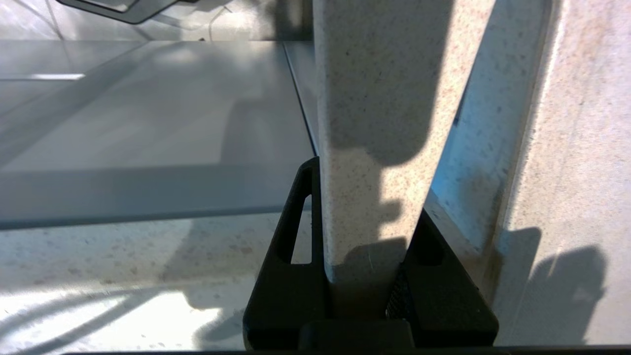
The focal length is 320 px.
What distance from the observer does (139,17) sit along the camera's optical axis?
616 mm

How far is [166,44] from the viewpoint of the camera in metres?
0.695

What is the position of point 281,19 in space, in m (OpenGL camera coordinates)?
(-0.082, 0.375, -0.754)

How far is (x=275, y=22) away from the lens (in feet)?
2.487

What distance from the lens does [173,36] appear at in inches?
28.58

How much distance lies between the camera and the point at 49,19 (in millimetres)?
658

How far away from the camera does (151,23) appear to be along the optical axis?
2.307 ft

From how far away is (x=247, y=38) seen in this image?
0.772m

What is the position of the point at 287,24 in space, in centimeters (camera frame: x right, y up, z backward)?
(-7.0, 36.8, -76.4)

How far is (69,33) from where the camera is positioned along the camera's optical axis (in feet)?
2.209

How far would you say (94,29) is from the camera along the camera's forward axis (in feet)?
2.225
